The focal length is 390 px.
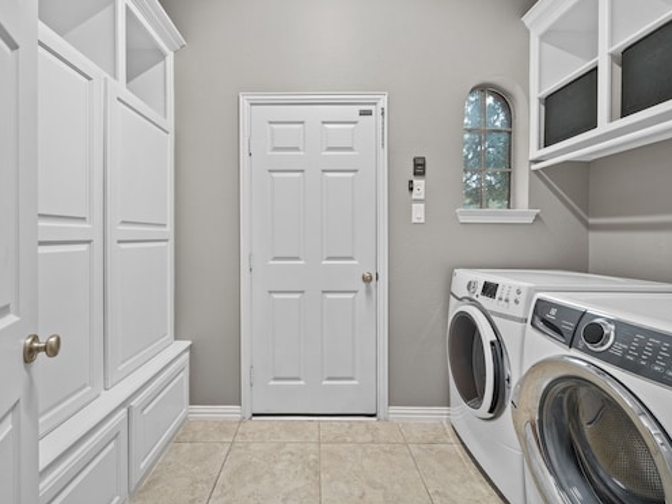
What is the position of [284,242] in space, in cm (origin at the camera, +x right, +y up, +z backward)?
(-32, 6, -232)

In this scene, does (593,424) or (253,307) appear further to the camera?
(253,307)

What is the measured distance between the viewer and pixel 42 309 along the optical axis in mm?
1195

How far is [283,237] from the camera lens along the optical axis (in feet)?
7.62

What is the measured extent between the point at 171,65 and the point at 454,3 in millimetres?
1732

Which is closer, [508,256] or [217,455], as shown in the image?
[217,455]

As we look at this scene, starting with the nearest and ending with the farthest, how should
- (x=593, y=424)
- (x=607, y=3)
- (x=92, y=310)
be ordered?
(x=593, y=424)
(x=92, y=310)
(x=607, y=3)

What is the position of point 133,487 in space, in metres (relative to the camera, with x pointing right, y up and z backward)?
(-0.87, -1.00, -1.64)

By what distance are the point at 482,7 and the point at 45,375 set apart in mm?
2830

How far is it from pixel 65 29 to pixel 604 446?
8.33 ft

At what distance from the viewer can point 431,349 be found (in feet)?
7.87

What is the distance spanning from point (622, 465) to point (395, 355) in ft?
4.41

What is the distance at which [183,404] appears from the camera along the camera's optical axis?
2267mm

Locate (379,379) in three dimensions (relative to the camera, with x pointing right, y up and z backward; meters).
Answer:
(0.25, -0.77, -2.37)

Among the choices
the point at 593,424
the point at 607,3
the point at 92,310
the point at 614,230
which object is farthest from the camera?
the point at 614,230

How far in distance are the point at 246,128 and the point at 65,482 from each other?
1.84 metres

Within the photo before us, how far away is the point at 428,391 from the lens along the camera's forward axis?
241cm

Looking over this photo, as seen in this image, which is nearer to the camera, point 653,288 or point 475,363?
point 653,288

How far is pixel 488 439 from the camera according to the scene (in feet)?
5.86

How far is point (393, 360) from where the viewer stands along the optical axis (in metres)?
2.39

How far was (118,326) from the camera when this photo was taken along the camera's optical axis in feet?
5.34

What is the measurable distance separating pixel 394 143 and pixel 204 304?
151 cm

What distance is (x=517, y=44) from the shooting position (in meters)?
2.36
